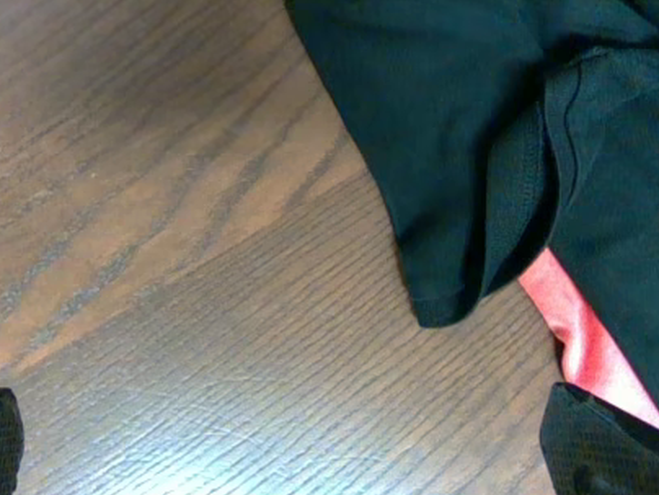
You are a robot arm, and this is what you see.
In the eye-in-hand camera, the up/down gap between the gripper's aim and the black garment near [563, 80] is 1.4 inches up.
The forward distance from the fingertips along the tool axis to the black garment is 6.8 inches.
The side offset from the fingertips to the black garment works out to 5.0 inches to the right.
